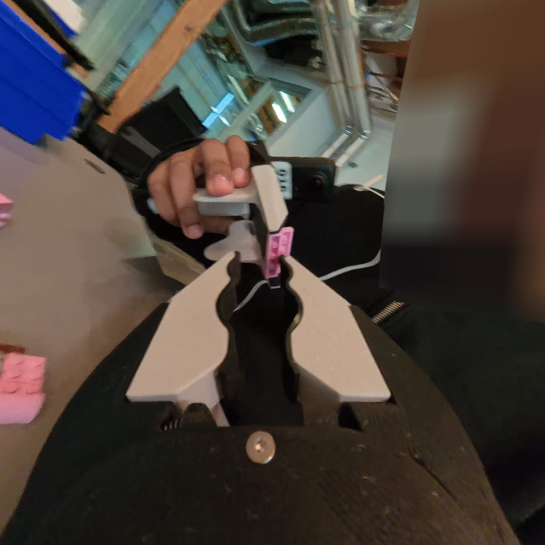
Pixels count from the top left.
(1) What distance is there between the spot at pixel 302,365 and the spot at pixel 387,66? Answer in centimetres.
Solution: Around 387 cm.
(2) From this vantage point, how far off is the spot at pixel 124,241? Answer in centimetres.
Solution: Around 32 cm.
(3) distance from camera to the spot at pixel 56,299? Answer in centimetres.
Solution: Around 17 cm.
